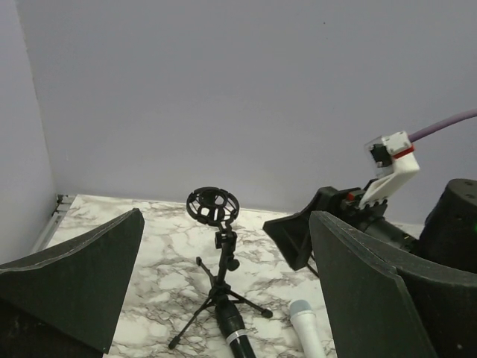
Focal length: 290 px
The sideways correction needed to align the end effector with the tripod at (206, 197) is 5.6 cm to the left.
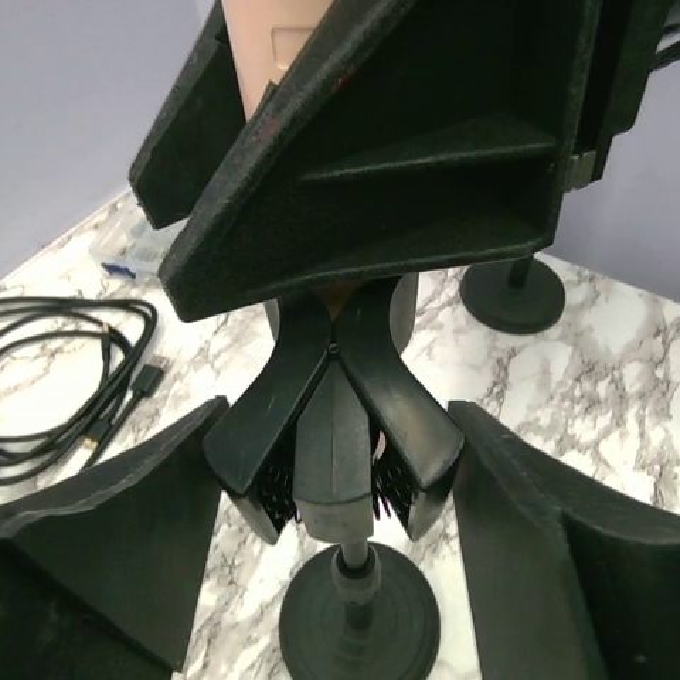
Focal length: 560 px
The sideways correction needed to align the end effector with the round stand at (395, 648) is 2.6 cm to the right.
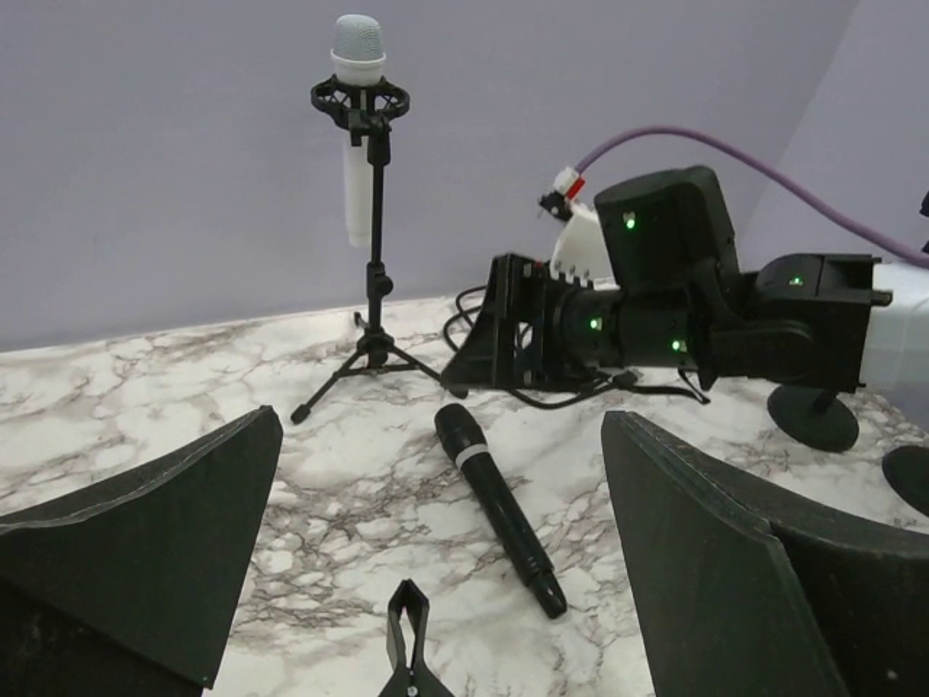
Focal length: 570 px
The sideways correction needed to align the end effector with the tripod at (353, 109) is 9.8 cm to the left.
